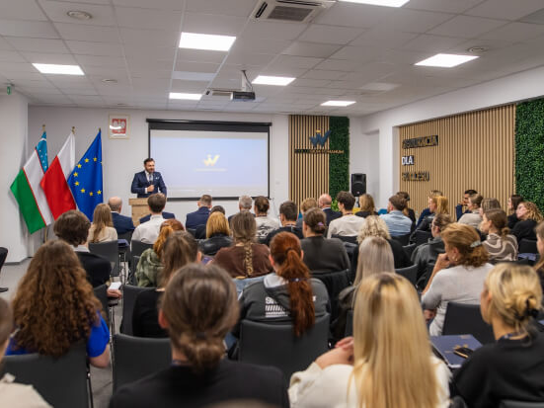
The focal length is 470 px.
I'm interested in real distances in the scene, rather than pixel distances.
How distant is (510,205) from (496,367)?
6058mm

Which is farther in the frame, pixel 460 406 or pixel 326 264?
pixel 326 264

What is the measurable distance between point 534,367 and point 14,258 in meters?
9.41

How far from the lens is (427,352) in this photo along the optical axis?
4.72ft

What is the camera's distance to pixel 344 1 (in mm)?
4359

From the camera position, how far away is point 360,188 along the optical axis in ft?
39.8

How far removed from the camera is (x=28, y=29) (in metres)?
5.19

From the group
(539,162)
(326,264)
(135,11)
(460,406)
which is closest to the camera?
(460,406)

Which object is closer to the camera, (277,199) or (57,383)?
(57,383)

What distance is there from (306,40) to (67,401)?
4654mm

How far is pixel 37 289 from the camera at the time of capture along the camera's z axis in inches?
80.2

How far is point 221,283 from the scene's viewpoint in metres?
1.32

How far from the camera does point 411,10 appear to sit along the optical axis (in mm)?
4581

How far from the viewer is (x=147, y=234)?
17.4 ft

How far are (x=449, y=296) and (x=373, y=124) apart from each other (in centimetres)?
969

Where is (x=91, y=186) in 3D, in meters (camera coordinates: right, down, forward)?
(-4.08, -0.40, 10.68)

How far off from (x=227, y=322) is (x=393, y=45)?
5.38 m

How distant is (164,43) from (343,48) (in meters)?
2.24

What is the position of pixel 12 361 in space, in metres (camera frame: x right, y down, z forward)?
(-1.05, 0.63, 1.91)

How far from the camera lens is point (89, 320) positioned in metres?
2.10

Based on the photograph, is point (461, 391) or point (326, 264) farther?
point (326, 264)

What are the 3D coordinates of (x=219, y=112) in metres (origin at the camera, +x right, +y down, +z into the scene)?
(-1.28, -2.25, 11.52)

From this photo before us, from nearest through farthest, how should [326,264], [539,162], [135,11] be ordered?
[326,264]
[135,11]
[539,162]
